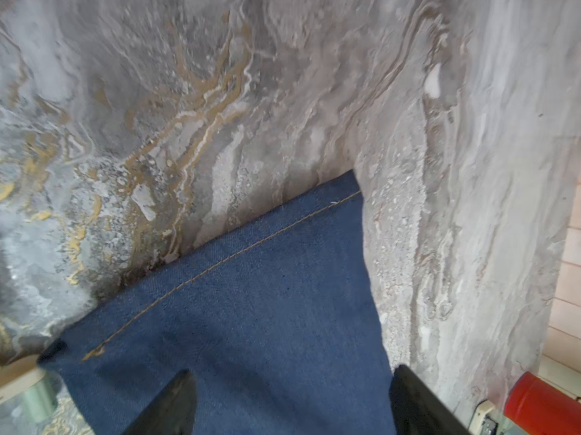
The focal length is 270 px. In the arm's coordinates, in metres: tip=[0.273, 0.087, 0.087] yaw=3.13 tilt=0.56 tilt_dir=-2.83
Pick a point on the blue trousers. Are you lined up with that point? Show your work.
Blue trousers: pixel (256, 312)
Going straight down, the gripper lands at: (232, 289)
Gap right in the image ~ 0.014 m
Gap up in the image ~ -0.021 m
Image right, in the arm's axes = (cos(yaw), sin(yaw)) = (cos(3.13), sin(3.13)) = (-1.000, 0.012)
Image up, in the arm's axes = (-sin(yaw), cos(yaw)) = (-0.012, -1.000)
Move = gap right * image right + gap up * image up = 0.014 * (-1.000, 0.012) + (-0.021) * (-0.012, -1.000) = (-0.014, 0.021) m
Goal = tip + move = (0.273, 0.087) + (-0.014, 0.021) = (0.259, 0.108) m
Length of the move = sqrt((-0.014)**2 + 0.021**2) = 0.025 m
Lined up (within 0.02 m)? 0.025 >= 0.02, so no
